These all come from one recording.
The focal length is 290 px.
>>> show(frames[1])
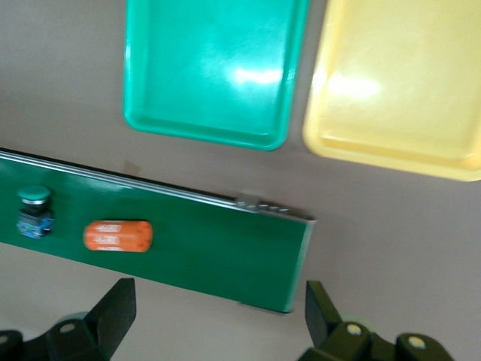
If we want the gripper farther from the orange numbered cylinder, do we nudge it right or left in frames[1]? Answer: Right.
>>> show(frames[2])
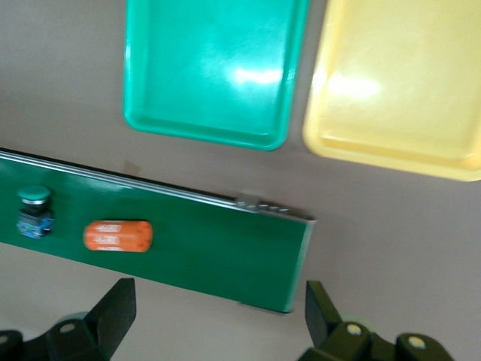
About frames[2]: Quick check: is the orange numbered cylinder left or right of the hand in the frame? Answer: Left.
